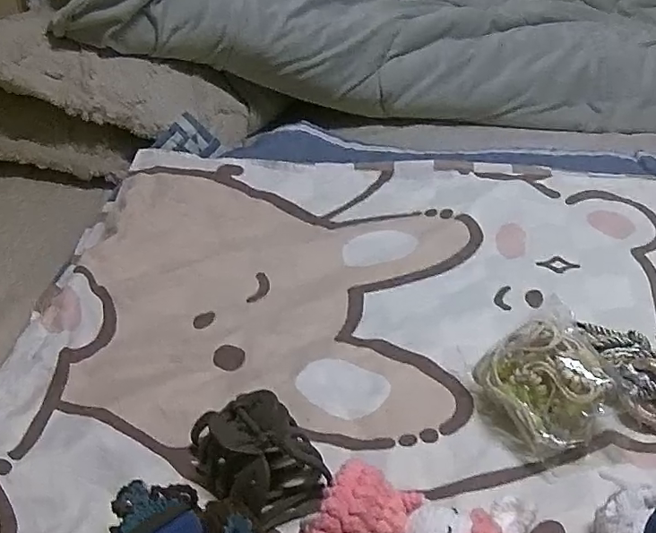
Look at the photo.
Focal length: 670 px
The estimated depth of the spot at pixel [169, 302] from the camera is 55.0 centimeters.
The estimated depth of the cartoon bear sheet near [263, 239] from the camera is 61.6 centimeters.
The estimated depth of the spot at pixel [548, 203] from the camera is 62.6 centimeters.
The estimated depth of the spot at pixel [21, 175] from the camera is 78.5 centimeters.
